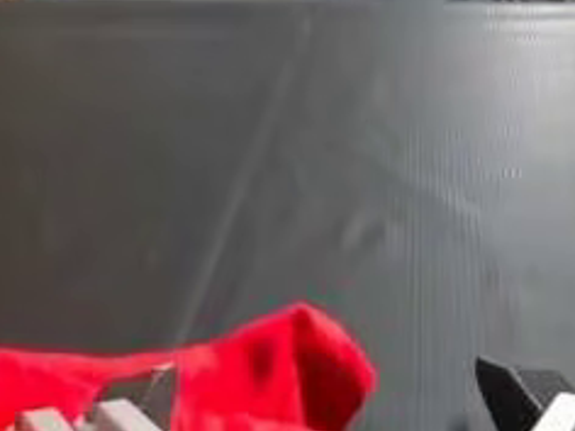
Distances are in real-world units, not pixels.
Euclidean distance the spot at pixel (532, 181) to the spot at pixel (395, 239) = 7.2 cm
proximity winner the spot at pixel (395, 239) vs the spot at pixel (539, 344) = the spot at pixel (539, 344)
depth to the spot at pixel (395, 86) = 41.5 cm
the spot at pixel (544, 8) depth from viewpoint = 49.3 cm
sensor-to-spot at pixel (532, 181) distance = 33.8 cm
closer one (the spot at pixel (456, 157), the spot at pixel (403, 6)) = the spot at pixel (456, 157)
